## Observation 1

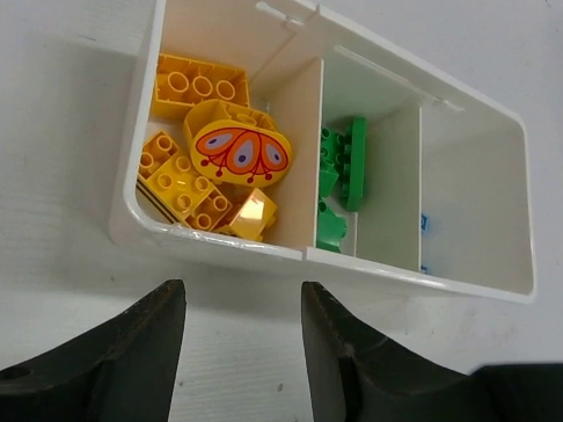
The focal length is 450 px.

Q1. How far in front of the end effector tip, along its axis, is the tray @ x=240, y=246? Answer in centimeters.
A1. 4 cm

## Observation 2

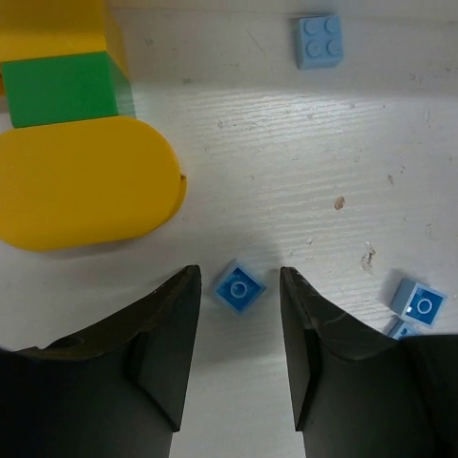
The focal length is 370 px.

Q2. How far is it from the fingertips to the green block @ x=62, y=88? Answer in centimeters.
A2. 9 cm

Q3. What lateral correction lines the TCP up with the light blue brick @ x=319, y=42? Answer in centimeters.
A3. Right 3 cm

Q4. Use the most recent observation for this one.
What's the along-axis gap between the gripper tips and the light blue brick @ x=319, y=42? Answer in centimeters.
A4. 6 cm

